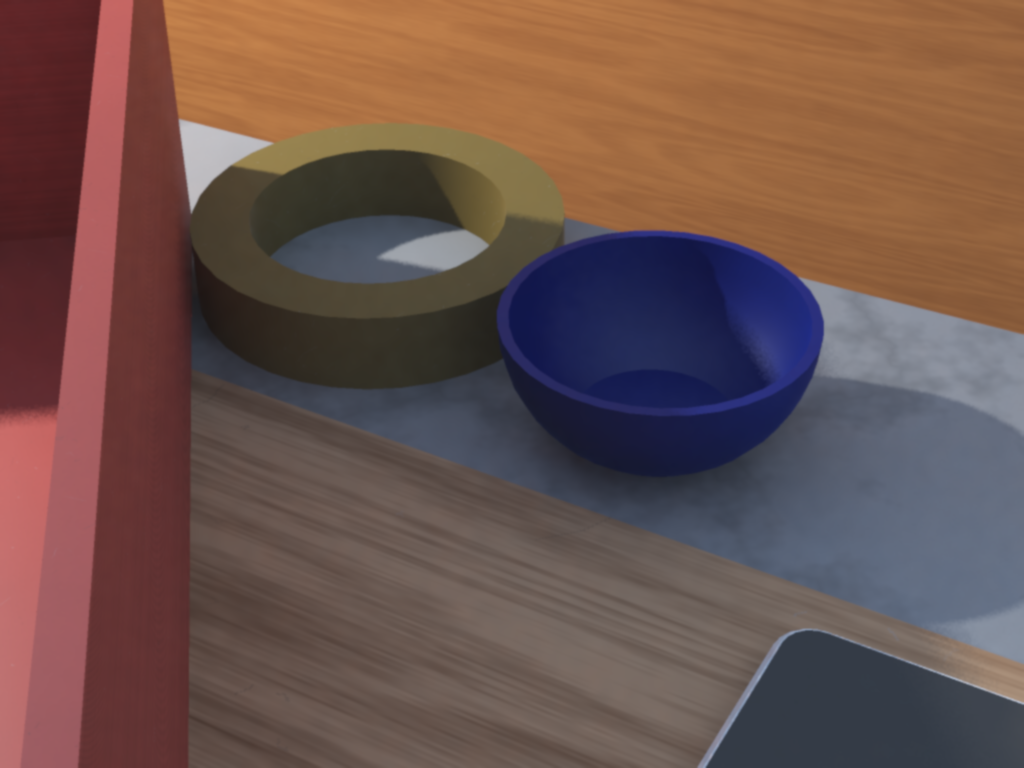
- Out of the bowl at x=659, y=348 and the spot at pixel x=773, y=718, which is closer in?
- The spot at pixel x=773, y=718
- Verify: the spot at pixel x=82, y=37 has smaller depth from the camera than the spot at pixel x=63, y=573. Return a boolean.
- False
- Need depth of the spot at pixel x=799, y=467 from the camera.
- 47.0 centimeters
- So how far is the spot at pixel x=351, y=307 from the bowl at x=659, y=348?
- 8.7 centimeters
